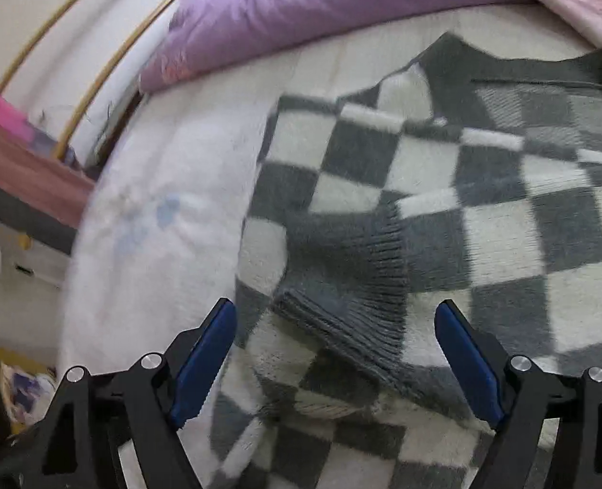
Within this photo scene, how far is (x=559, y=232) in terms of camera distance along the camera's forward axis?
144 mm

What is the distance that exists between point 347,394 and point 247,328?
8.7 cm

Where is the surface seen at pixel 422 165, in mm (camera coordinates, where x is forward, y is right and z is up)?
(213, 95, 62)

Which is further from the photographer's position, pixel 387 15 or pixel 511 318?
pixel 387 15

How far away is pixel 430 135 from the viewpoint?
0.22 metres

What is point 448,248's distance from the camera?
0.584 feet

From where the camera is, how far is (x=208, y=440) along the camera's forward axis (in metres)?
0.23

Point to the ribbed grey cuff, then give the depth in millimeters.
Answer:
(357, 296), 191 millimeters

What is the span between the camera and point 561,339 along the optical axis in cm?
12.5

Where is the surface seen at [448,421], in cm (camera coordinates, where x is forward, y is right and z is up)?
(14.8, 9.1, -11.6)

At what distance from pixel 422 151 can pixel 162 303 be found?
1.096ft

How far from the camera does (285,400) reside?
198mm

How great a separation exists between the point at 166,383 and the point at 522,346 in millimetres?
189

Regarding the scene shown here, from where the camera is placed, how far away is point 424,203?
0.19m

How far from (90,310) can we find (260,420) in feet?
1.39

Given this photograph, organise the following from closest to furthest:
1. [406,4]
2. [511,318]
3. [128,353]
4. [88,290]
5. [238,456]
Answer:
[511,318]
[238,456]
[406,4]
[128,353]
[88,290]

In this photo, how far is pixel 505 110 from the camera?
193mm

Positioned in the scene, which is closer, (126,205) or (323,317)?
(323,317)
